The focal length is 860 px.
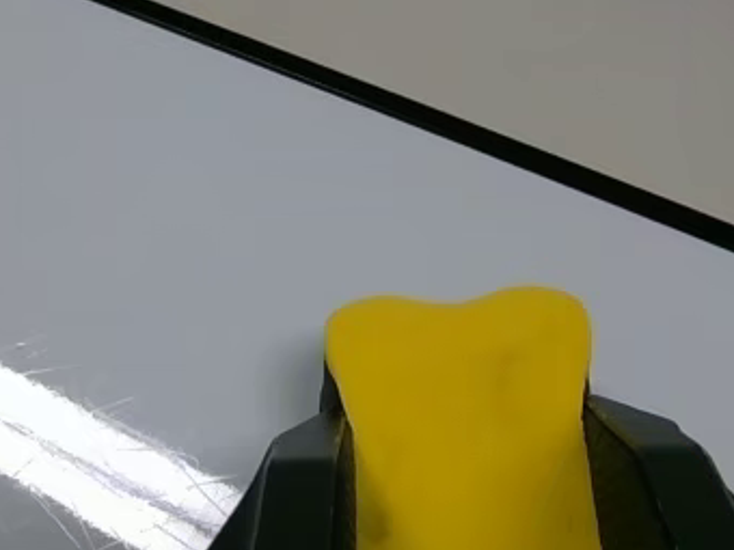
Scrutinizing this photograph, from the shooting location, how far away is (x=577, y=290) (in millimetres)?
126

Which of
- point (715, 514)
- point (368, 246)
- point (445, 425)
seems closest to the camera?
point (715, 514)

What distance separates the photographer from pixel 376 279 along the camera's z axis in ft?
0.42

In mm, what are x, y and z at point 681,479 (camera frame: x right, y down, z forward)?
(29, 19, 75)

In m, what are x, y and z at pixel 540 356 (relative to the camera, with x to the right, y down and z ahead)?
(0.021, 0.010, 0.101)

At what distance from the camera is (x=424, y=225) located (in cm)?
13.2

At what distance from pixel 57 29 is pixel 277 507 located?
0.11m

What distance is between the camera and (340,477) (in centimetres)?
8.1

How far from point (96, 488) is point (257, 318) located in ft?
0.11

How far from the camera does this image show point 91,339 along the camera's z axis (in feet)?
0.40

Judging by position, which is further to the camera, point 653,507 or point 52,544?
point 52,544

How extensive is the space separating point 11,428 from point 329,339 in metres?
0.05

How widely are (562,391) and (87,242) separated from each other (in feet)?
0.24

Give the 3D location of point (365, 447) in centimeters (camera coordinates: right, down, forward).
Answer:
(0.0, 2.0, 9.5)

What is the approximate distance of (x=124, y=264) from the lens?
127 millimetres

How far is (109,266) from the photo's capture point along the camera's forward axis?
0.13m

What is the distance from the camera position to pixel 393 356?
0.10m

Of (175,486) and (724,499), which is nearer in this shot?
(724,499)

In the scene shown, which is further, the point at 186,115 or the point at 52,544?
the point at 186,115

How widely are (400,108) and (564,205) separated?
32 millimetres

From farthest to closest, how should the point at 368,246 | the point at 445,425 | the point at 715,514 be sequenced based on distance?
the point at 368,246, the point at 445,425, the point at 715,514

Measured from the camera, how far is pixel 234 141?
139 millimetres

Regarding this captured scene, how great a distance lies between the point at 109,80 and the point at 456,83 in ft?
0.19
